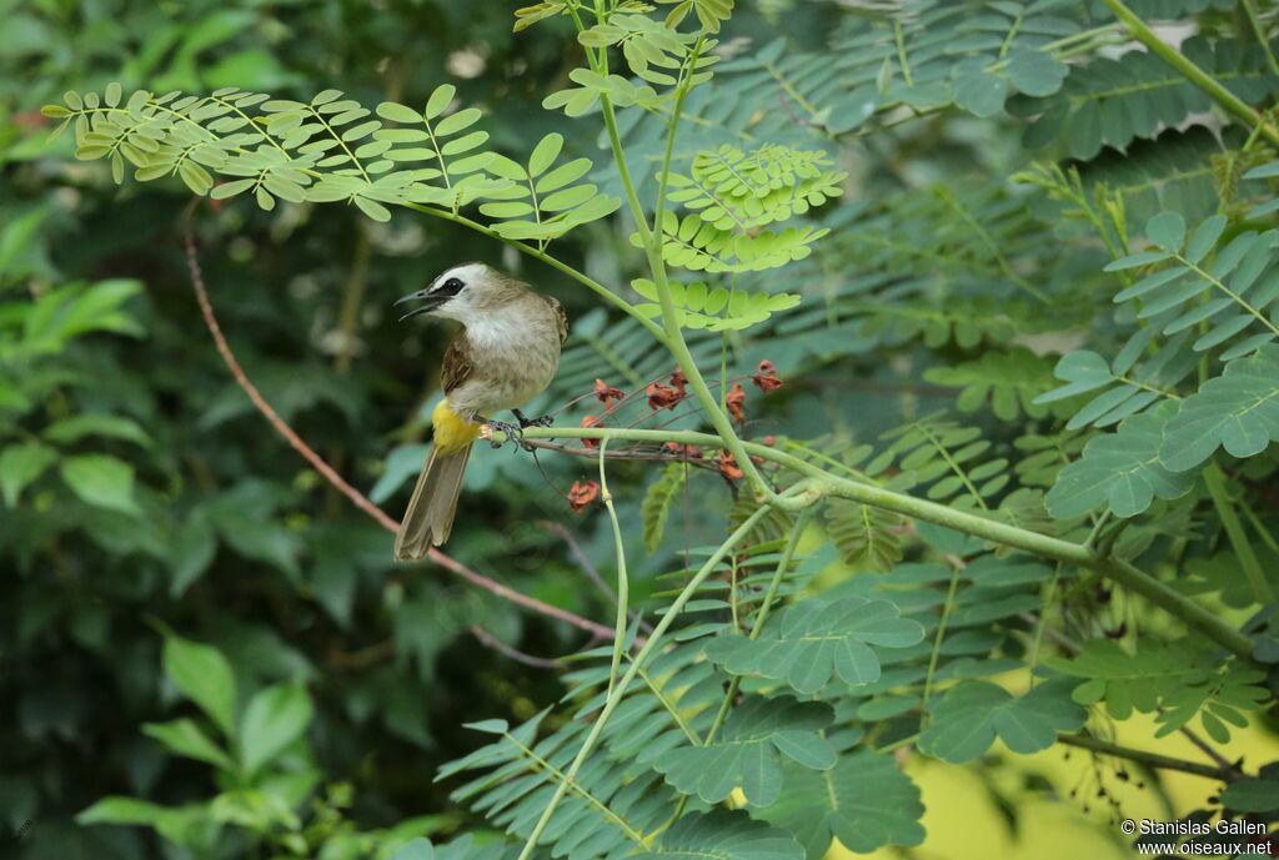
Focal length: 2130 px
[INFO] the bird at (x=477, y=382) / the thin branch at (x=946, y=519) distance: 0.328 metres.
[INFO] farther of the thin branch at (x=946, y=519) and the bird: The bird.
